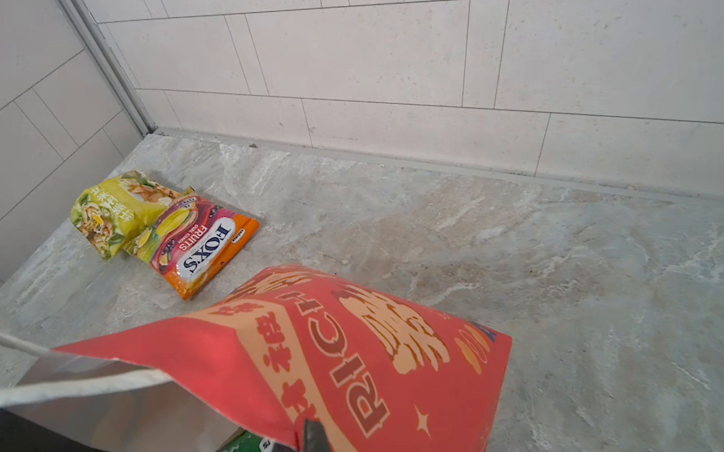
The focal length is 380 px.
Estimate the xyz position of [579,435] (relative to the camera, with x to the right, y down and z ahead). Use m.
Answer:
(0.174, 0.159, 0.344)

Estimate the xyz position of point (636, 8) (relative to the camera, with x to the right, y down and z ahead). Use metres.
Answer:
(0.246, -0.185, 0.391)

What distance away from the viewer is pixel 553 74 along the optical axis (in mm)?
452

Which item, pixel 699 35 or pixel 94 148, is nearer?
pixel 699 35

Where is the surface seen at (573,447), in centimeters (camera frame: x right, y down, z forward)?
(16.7, 16.6, 33.9)

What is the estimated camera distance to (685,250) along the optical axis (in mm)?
437

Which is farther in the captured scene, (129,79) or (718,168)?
(129,79)

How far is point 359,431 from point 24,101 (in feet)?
2.550

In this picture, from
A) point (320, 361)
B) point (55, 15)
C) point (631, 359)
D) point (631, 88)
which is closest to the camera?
point (320, 361)

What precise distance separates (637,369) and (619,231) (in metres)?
0.145

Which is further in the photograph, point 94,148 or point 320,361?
point 94,148

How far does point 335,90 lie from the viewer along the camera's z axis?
0.556 m

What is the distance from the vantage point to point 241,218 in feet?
1.687

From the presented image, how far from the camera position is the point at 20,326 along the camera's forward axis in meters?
0.478

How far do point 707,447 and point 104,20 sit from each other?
91.1 centimetres

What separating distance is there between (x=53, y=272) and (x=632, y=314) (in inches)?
29.37

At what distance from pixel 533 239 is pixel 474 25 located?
0.230m

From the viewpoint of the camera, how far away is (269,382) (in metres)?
0.108

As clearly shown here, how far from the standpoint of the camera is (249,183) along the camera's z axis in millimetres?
597

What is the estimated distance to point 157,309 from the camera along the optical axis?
0.470 metres

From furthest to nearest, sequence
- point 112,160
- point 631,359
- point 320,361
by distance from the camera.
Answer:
point 112,160 → point 631,359 → point 320,361

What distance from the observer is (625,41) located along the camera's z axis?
41.1 centimetres

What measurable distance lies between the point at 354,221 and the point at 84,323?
0.389 metres
